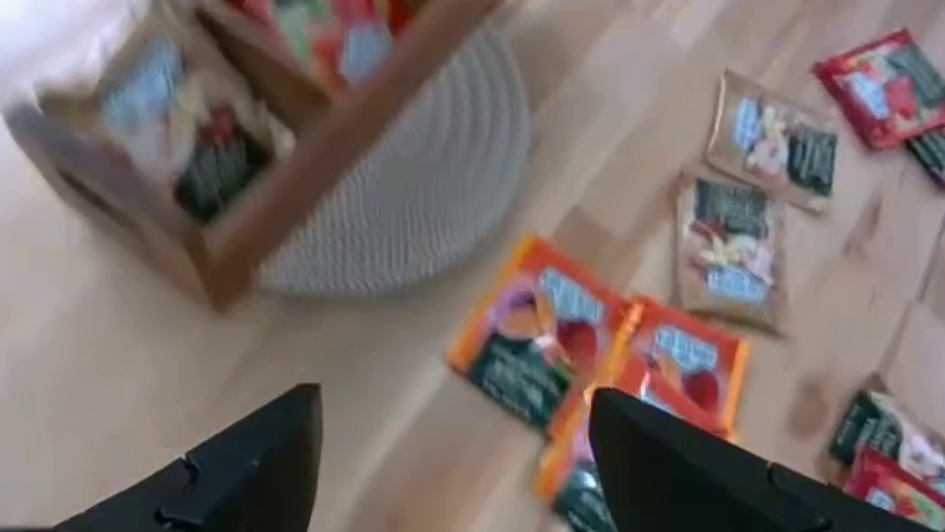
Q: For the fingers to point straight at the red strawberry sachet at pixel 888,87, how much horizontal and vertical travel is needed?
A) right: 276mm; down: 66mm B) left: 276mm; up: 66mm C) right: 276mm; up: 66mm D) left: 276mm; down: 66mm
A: C
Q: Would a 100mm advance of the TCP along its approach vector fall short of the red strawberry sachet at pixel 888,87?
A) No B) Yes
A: B
